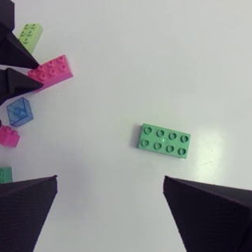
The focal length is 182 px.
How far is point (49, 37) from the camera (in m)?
0.27
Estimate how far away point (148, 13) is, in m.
0.26
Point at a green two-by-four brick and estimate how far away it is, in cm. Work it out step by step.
Pixel: (165, 139)
Edges: (161, 153), (167, 128)
Size in pixels = √((167 − 161)² + (153 − 128)²) = 26 px
Physical size ≈ 3.1 cm
Depth = focal length × physical size / size in pixels = 182 × 3.1 / 26 = 21.7 cm
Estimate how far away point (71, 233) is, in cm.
22.8
